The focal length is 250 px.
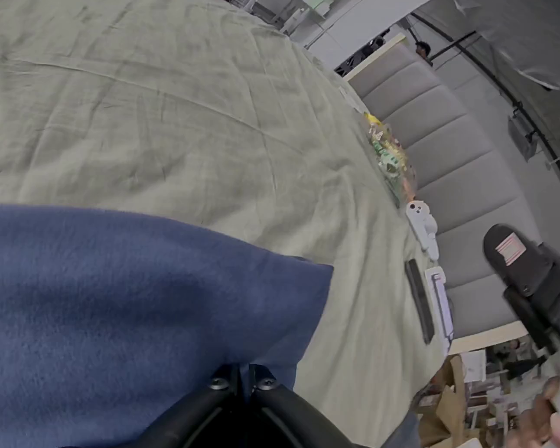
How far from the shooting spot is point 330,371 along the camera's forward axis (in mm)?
181

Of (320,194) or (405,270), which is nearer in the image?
(320,194)

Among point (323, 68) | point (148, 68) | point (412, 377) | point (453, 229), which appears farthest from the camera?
point (323, 68)

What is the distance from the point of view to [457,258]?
0.61 m

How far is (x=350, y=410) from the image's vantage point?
0.18 meters

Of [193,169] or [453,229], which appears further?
[453,229]

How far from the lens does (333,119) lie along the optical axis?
0.51 metres

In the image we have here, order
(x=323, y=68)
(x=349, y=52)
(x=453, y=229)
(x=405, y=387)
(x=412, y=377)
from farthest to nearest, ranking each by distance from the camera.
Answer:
(x=349, y=52) → (x=323, y=68) → (x=453, y=229) → (x=412, y=377) → (x=405, y=387)

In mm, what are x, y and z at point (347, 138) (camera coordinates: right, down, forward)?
(147, -186, 508)

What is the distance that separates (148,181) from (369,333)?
10.07 inches

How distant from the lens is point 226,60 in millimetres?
315

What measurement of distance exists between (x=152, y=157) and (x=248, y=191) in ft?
0.28

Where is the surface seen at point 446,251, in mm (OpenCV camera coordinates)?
(503, 64, 643)

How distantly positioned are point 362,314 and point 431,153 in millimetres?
719

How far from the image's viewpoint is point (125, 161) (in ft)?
0.45

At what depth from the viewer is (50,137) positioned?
105 mm

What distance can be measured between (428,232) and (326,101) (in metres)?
0.42

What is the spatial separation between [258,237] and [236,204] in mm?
31

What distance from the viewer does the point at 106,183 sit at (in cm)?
12.3

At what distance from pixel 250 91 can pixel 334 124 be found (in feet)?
0.79

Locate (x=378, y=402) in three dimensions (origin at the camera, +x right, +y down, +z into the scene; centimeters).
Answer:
(11.6, 18.7, 21.0)

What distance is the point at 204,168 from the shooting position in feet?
0.60

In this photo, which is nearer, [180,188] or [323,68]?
[180,188]
